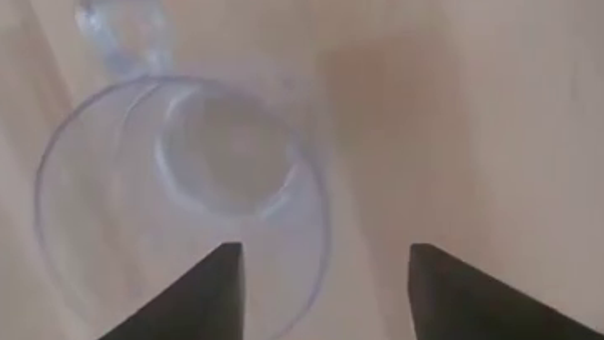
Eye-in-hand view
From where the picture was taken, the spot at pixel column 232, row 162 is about 0.207 m away.
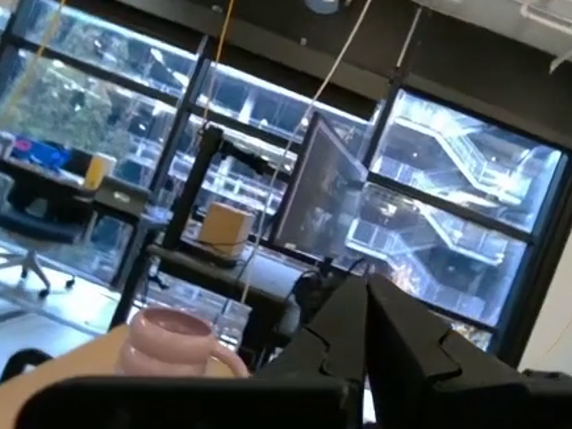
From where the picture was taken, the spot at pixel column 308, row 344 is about 0.067 m away.
